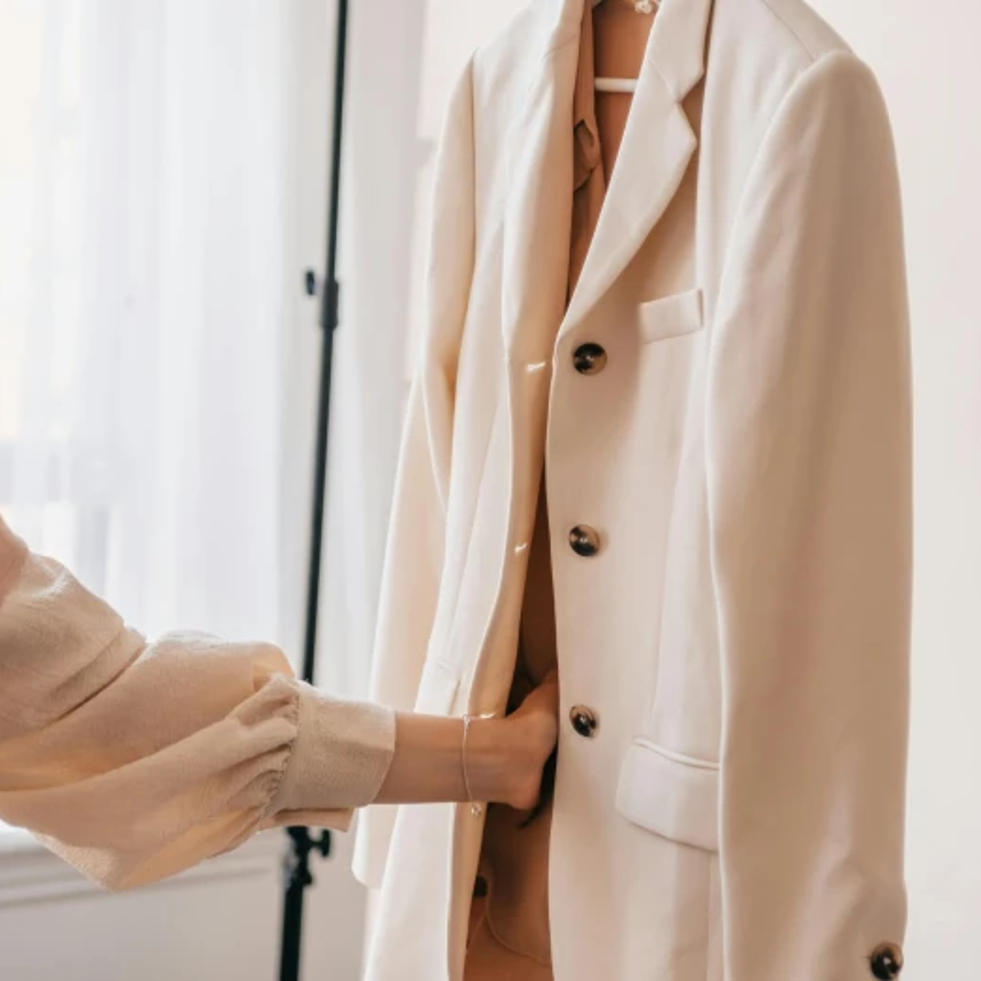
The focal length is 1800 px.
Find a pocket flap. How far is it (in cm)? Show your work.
Position in the image: (671, 795)
Edge pixels: (624, 758), (718, 833)
Span in the image = sqrt((718 - 624)^2 + (833 - 758)^2) = 120 px
Physical span ≈ 8.1 cm
Distance = focal length * physical span / span in the image = 1800 * 8.1 / 120 = 121.5 cm
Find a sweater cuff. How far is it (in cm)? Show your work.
Position in the image: (337, 754)
Edge pixels: (299, 809), (369, 701)
Span in the image = sqrt((369 - 299)^2 + (809 - 701)^2) = 129 px
Physical span ≈ 8.3 cm
Distance = focal length * physical span / span in the image = 1800 * 8.3 / 129 = 115.8 cm
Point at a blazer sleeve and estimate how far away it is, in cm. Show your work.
Position in the image: (425, 457)
Edge pixels: (374, 886), (470, 62)
Span in the image = sqrt((470 - 374)^2 + (886 - 62)^2) = 830 px
Physical span ≈ 67.6 cm
Distance = focal length * physical span / span in the image = 1800 * 67.6 / 830 = 146.6 cm
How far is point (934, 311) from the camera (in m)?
1.67
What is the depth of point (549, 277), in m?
1.29
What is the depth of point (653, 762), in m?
1.22
